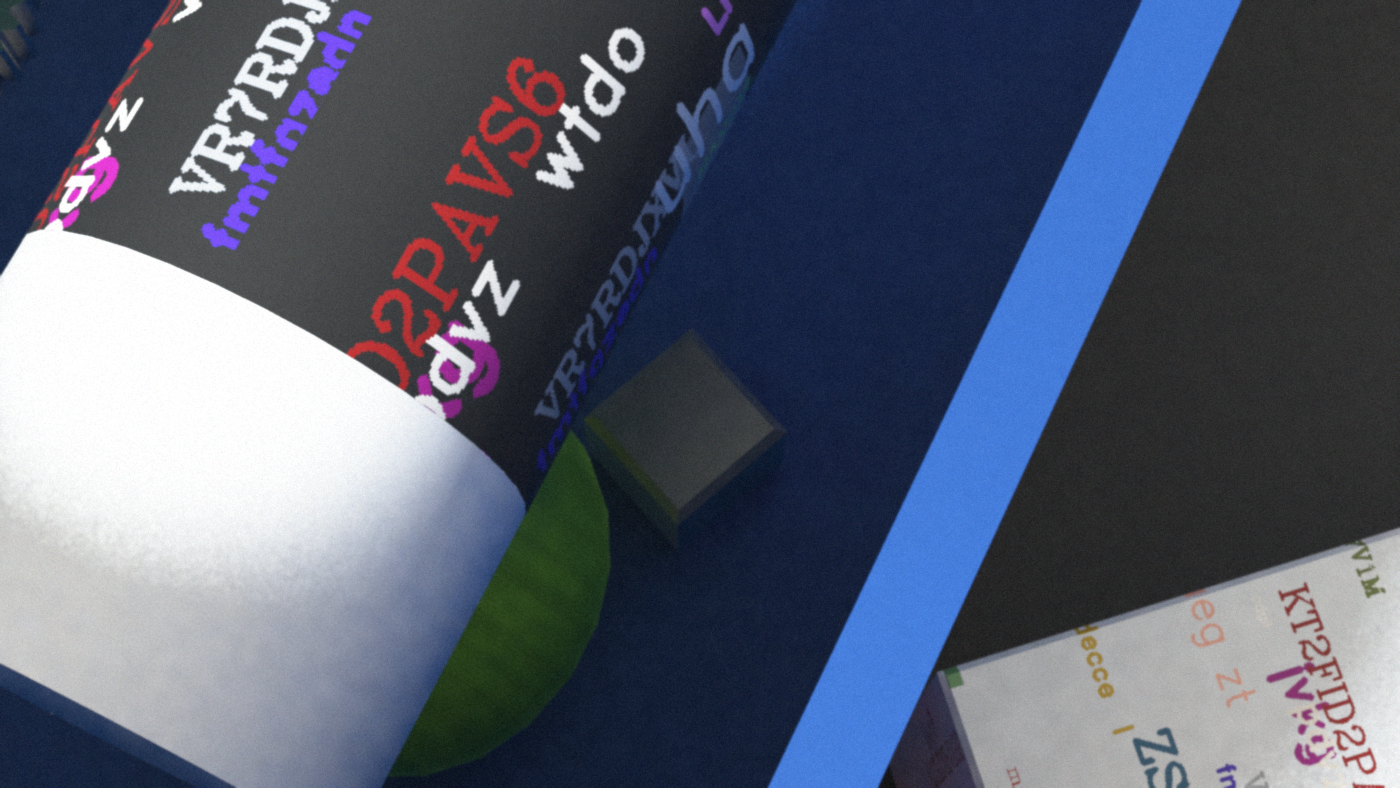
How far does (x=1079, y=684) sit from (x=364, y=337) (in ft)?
0.303

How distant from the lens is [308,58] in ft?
0.744

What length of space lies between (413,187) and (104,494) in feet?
0.136

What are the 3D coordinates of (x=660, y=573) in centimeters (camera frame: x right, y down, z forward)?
(-0.6, 2.6, 33.6)

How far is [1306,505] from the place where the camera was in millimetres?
342

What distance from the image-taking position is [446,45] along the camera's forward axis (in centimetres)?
22.8

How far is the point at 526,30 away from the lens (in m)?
0.231

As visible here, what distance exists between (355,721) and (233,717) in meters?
0.015

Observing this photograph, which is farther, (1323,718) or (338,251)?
(1323,718)

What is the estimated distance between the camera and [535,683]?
0.955 ft

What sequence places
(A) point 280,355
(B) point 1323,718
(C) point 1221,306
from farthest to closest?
(C) point 1221,306, (B) point 1323,718, (A) point 280,355

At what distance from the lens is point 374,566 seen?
22.2 cm

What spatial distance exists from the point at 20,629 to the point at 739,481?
0.135 m

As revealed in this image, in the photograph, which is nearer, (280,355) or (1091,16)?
(280,355)

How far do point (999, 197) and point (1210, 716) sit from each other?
0.114m

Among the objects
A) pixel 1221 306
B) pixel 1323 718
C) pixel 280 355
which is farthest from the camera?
pixel 1221 306

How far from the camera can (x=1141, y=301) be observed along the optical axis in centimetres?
35.1

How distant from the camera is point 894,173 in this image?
0.353m

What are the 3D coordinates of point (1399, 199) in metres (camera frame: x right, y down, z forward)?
(0.107, -0.030, 0.355)

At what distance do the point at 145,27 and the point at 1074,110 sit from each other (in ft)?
0.473

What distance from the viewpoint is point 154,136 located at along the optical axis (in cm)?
22.8

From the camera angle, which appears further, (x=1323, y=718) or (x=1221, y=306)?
(x=1221, y=306)

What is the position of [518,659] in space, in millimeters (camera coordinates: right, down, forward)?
(-22, 33, 286)
